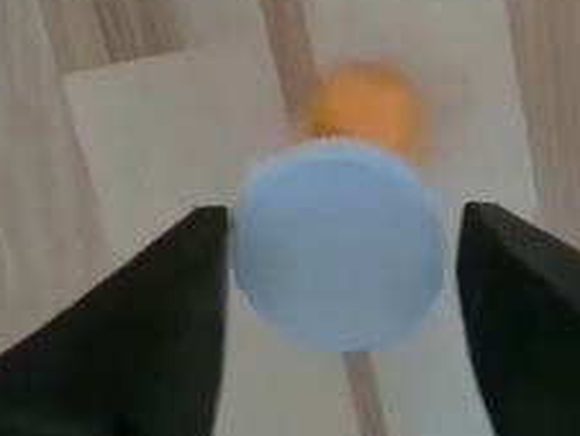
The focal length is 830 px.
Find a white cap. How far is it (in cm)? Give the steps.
Location: (340, 234)
Endpoints: (337, 139), (337, 350)
Size in pixels = 350 - 139 = 211 px
Actual size: about 2.8 cm
Distance = focal length * actual size / size in pixels = 830 * 2.8 / 211 = 11.0 cm
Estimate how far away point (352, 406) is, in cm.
17.8
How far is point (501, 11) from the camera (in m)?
0.150
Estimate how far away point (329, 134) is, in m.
0.152
